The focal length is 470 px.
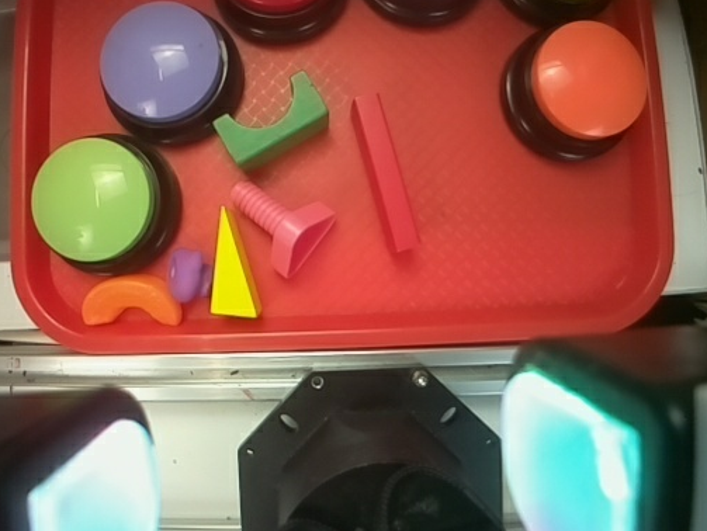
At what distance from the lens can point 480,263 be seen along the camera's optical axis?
0.296m

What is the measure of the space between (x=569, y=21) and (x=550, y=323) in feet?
0.628

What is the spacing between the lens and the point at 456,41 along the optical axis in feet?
0.973

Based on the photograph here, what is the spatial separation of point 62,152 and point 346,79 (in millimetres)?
178

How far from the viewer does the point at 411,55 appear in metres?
0.295

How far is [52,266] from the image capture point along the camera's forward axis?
0.951 ft

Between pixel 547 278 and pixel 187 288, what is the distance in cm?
22.4

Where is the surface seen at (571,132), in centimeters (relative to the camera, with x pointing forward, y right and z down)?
(26.8, 12.7, -7.7)

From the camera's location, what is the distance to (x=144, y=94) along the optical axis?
0.258m

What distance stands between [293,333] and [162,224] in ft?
0.338

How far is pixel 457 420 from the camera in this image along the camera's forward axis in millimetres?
266

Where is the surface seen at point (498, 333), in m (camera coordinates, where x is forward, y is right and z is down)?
(0.284, 0.087, 0.041)

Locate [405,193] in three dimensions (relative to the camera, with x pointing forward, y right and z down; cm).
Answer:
(27.8, 3.1, -4.3)

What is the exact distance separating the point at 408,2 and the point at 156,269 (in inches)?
9.06

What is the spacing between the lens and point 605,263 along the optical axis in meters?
0.300

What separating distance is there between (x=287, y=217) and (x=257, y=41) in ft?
0.392

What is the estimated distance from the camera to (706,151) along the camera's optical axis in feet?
1.008

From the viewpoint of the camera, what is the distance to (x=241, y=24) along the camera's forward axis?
283 mm
